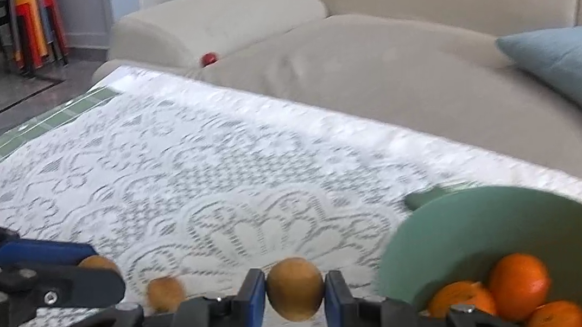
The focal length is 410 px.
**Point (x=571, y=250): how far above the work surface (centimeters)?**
5.3

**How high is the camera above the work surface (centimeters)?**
22.6

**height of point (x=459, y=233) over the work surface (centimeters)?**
5.5

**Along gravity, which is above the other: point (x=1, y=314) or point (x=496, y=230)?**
point (x=1, y=314)

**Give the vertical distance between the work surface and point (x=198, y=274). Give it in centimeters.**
0.0

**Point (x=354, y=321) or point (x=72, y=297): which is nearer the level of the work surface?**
point (x=72, y=297)

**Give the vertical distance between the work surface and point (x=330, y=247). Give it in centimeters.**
0.0

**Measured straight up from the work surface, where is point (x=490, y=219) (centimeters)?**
6.2

